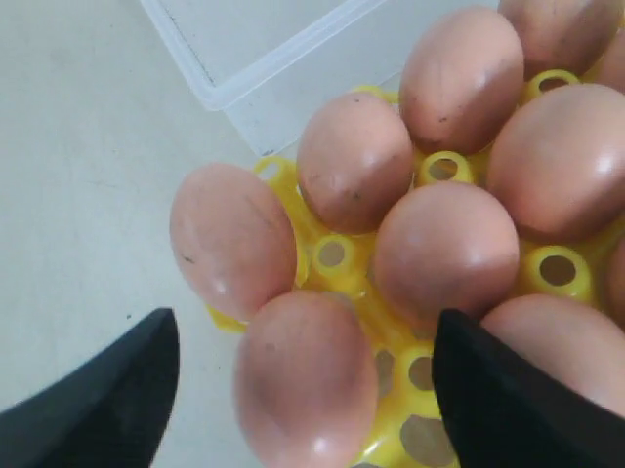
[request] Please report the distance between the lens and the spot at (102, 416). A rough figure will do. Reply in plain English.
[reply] In camera coordinates, the spot at (102, 416) has a depth of 8 centimeters.
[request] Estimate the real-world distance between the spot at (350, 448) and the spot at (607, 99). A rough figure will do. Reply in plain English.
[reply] The distance from the spot at (350, 448) to the spot at (607, 99) is 12 centimeters.
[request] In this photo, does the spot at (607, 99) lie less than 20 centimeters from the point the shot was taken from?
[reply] yep
